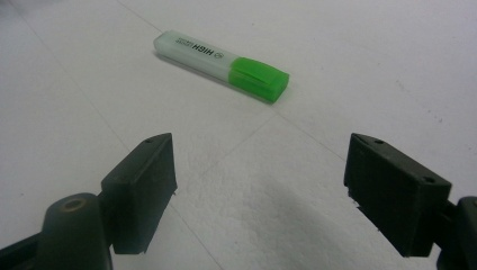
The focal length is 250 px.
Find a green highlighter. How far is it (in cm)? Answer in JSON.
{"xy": [249, 74], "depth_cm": 17.8}
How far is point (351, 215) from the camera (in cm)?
13.3
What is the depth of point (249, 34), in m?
0.23
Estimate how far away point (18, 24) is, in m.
0.26
